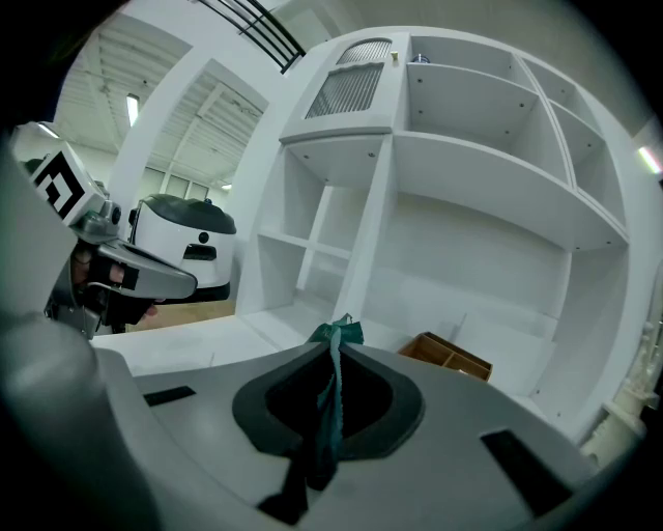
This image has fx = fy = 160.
the spot at column 450, row 299 further from lens than the spot at column 214, row 154
Write 1 for yes and 0 for no. -> 0
I need to know: is the spot at column 380, row 328 nearer the camera than the spot at column 198, row 233 is? Write 1 for yes and 0 for no. -> 1
When you look at this photo, can you tell me which of the two, the spot at column 448, row 249 or the spot at column 284, row 288, is positioned farther away from the camera that took it? -> Looks like the spot at column 284, row 288.
Work out how far the spot at column 407, row 281 is from the camera's viewpoint. -> 0.469 m.
How far apart, point to point, are the spot at column 198, row 233 and the spot at column 407, row 281? -> Looks like 0.871 m.
